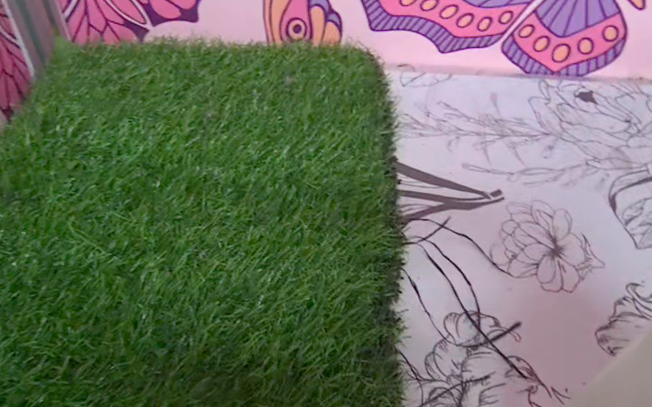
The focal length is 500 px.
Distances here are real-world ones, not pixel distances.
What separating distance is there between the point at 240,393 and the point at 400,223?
0.142 metres

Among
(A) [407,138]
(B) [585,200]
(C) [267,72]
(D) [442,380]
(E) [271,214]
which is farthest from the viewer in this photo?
(C) [267,72]

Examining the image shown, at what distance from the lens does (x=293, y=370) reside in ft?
0.801

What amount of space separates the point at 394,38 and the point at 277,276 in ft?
0.845

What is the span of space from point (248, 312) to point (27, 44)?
1.118ft

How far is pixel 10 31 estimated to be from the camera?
41.1cm

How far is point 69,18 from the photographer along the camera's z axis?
1.485ft

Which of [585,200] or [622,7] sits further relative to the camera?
[622,7]

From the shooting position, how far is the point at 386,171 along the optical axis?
1.116 ft

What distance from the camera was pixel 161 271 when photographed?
0.278m

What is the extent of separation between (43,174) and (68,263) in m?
0.077

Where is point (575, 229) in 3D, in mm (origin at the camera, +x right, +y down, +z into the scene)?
(149, 16, 323)

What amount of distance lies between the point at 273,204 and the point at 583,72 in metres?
0.306

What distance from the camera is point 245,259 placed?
28.7cm

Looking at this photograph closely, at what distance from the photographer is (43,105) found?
37.6 centimetres

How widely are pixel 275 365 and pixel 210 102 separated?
20.8cm

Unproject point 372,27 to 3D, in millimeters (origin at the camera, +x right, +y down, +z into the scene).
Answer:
(36, -142, 446)

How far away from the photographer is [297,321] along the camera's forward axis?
26.3cm

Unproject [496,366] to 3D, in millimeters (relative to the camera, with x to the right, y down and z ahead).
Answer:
(84, 79, 262)

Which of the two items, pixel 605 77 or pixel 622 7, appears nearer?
pixel 622 7

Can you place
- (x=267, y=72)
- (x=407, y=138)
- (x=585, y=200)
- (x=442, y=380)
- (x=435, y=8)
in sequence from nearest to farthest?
(x=442, y=380), (x=585, y=200), (x=407, y=138), (x=267, y=72), (x=435, y=8)

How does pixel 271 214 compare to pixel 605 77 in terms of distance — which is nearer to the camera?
pixel 271 214

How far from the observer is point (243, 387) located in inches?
9.26
